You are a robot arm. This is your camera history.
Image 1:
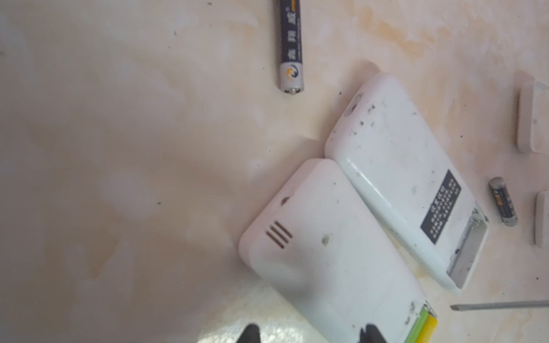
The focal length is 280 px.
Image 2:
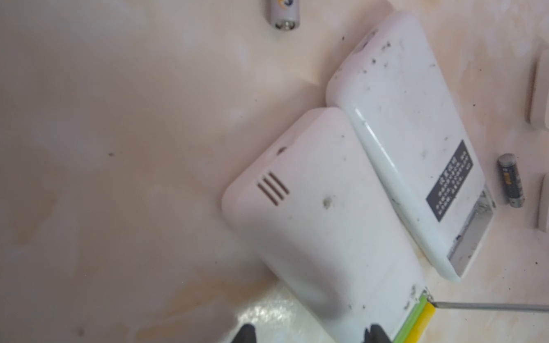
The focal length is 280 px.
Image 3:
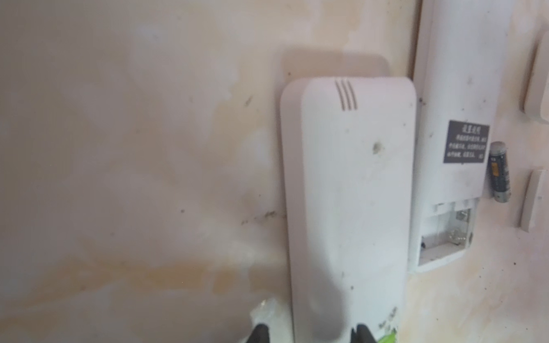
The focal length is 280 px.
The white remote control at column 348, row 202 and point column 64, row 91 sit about 3.0 inches from each other.
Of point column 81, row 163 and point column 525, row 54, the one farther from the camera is point column 525, row 54.
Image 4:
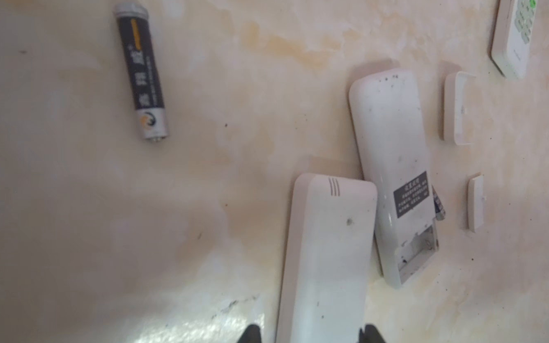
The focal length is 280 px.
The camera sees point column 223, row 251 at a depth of 5.1 inches.
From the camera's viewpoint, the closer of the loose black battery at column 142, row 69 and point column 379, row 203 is the loose black battery at column 142, row 69.
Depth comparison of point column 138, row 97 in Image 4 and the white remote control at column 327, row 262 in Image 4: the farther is the white remote control at column 327, row 262 in Image 4.
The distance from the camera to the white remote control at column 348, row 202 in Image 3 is 3.4 inches.
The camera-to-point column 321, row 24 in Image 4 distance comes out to 6.0 inches.
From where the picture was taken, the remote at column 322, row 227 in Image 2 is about 3.7 inches away.
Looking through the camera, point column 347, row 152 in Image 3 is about 3.3 inches away.
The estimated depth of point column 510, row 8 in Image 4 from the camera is 9.4 inches.
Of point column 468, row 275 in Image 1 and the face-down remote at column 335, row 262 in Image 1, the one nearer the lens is the face-down remote at column 335, row 262 in Image 1.
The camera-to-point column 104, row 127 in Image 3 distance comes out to 2.9 inches.
